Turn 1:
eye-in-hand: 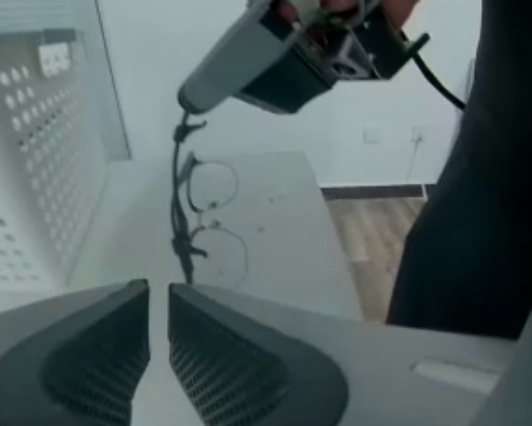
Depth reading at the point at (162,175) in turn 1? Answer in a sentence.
From the look of it, the point at (162,175) in turn 1 is 37.3 centimetres from the camera.
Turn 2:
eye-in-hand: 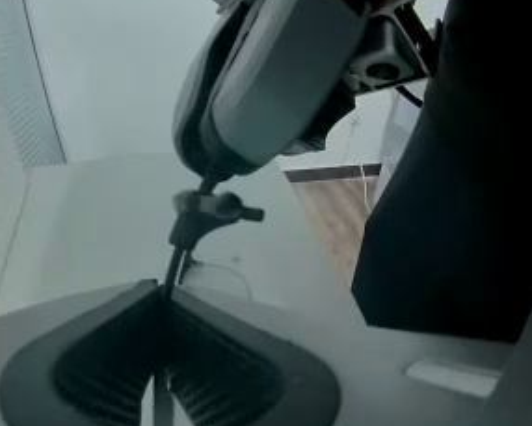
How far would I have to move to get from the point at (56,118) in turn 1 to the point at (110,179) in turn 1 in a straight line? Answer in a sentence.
The Euclidean distance from the point at (56,118) in turn 1 to the point at (110,179) in turn 1 measures 18.2 centimetres.
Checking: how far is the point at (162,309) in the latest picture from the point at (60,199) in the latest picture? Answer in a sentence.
The distance separating the point at (162,309) in the latest picture and the point at (60,199) in the latest picture is roughly 21.7 centimetres.
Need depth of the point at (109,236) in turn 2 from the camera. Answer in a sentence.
The z-distance from the camera to the point at (109,236) in turn 2 is 21.4 centimetres.
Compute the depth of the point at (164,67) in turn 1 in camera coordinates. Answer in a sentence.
From the look of it, the point at (164,67) in turn 1 is 97.8 centimetres from the camera.
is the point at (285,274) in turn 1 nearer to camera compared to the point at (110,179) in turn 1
Yes
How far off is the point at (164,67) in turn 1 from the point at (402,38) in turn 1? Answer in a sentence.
The Euclidean distance from the point at (402,38) in turn 1 to the point at (164,67) in turn 1 measures 103.7 centimetres.
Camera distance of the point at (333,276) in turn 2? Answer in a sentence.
From the lens, the point at (333,276) in turn 2 is about 22.1 centimetres away.
